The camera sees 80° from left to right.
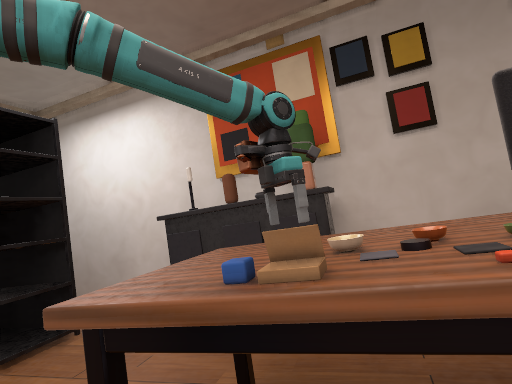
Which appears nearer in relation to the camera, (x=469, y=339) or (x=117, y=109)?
(x=469, y=339)

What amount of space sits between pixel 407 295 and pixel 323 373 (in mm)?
1433

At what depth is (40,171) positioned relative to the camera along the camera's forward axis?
3255 millimetres

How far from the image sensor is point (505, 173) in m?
2.83

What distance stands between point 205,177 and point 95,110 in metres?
2.15

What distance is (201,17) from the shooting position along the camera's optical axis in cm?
322.9

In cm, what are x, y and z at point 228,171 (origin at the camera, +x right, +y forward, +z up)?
(-33.8, 374.5, 25.2)

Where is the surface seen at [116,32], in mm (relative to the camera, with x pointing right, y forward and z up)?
(-222, 485, 254)

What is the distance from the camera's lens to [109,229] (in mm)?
4441

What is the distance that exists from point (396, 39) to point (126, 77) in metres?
3.34

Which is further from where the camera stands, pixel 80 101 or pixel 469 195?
pixel 80 101

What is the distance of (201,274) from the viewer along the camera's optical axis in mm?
871

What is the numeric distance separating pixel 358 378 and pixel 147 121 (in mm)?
3890

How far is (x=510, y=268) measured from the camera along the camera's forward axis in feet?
1.55

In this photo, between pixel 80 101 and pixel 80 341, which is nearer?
pixel 80 341

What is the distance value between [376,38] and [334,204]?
1.82 meters

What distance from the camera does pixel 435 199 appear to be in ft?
9.90

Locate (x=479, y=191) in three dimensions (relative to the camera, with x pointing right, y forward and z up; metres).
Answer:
(2.122, 2.892, 0.005)

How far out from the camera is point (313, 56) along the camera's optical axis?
336.3 cm

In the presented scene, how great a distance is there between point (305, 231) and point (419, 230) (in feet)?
1.35

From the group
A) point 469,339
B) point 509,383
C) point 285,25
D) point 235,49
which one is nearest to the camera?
point 469,339

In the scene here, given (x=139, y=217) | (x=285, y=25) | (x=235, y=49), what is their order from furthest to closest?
(x=139, y=217) → (x=235, y=49) → (x=285, y=25)

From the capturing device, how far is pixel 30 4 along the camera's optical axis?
0.43 m
